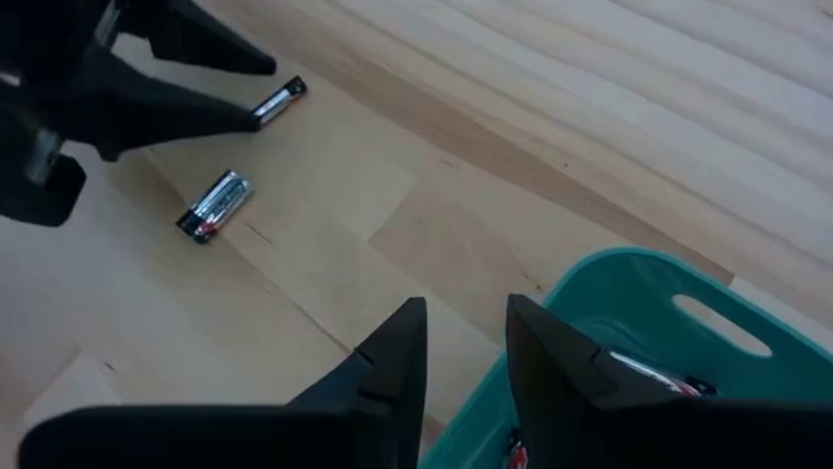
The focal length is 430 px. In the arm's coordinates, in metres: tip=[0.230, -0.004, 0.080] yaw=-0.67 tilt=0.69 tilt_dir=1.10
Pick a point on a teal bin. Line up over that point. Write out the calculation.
Teal bin: pixel (614, 292)
Going straight down, the gripper lands at: (476, 339)
Offset right in the picture ≈ 0.057 m
Offset up in the picture ≈ 0.015 m
Picture right, in the arm's axes = (cos(yaw), sin(yaw)) = (cos(-0.67), sin(-0.67)) = (0.784, -0.621)
Picture up, in the arm's axes = (-sin(yaw), cos(yaw)) = (0.621, 0.784)
Move = offset right · picture right + offset up · picture up = 0.057 · (0.784, -0.621) + 0.015 · (0.621, 0.784) = (0.054, -0.024) m
New position = tip + move = (0.230, -0.004) + (0.054, -0.024) = (0.284, -0.028) m
Length of the move = √(0.054² + (-0.024)²) = 0.059 m
Lined up before the move (within 0.02 m)? 0.059 ≥ 0.02, so no
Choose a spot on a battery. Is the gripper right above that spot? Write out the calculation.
Battery: pixel (212, 209)
Going straight down, the gripper lands at: (476, 339)
Offset right in the picture ≈ -0.143 m
Offset up in the picture ≈ 0.071 m
Picture right, in the arm's axes = (cos(yaw), sin(yaw)) = (cos(-0.67), sin(-0.67)) = (0.784, -0.621)
Picture up, in the arm's axes = (-sin(yaw), cos(yaw)) = (0.621, 0.784)
Move = offset right · picture right + offset up · picture up = -0.143 · (0.784, -0.621) + 0.071 · (0.621, 0.784) = (-0.068, 0.144) m
New position = tip + move = (0.230, -0.004) + (-0.068, 0.144) = (0.162, 0.140) m
Length of the move = √((-0.068)² + 0.144²) = 0.159 m
Lined up (within 0.02 m)? 0.159 ≥ 0.02, so no
